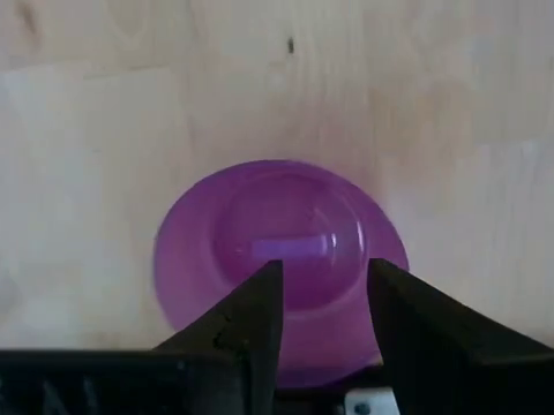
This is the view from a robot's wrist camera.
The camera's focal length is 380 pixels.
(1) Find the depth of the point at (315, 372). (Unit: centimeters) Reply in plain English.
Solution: The point at (315, 372) appears at a camera distance of 23.0 cm.
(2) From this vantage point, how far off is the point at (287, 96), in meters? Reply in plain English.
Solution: The point at (287, 96) lies at roughly 0.185 m from the camera.
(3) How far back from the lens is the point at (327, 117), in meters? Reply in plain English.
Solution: Seen from the camera, the point at (327, 117) lies at a depth of 0.185 m.
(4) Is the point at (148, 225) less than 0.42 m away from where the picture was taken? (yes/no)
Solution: Yes.
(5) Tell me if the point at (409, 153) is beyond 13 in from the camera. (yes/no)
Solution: No.
